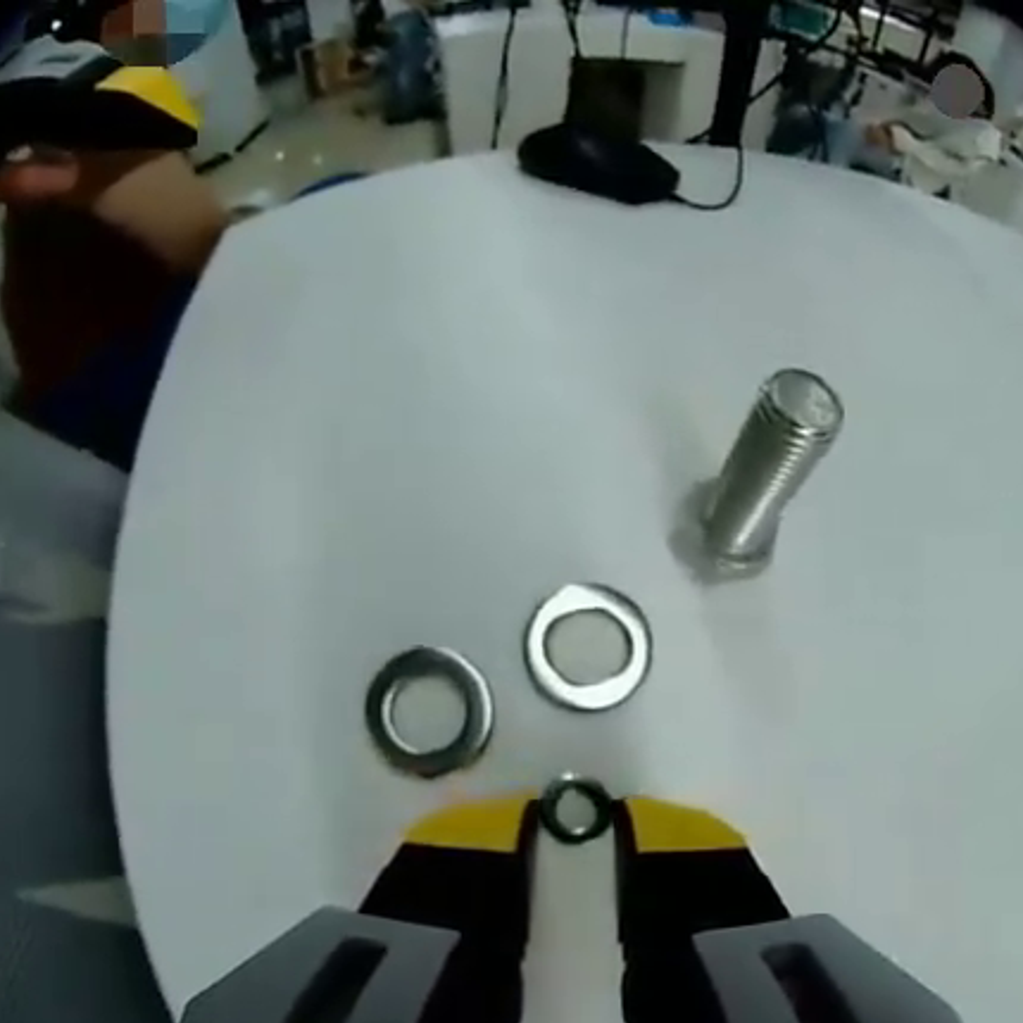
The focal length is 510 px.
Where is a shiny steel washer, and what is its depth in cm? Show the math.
Pixel: (581, 595)
Edges: (526, 648), (650, 648)
Span in pixels = 650 - 526 = 124 px
Real span ≈ 3.5 cm
Distance = focal length * real span / span in pixels = 510 * 3.5 / 124 = 14.4 cm
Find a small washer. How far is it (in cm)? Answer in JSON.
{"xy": [412, 664], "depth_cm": 13.7}
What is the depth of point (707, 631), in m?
0.142
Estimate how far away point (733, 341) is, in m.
0.188
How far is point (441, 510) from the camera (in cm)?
15.7
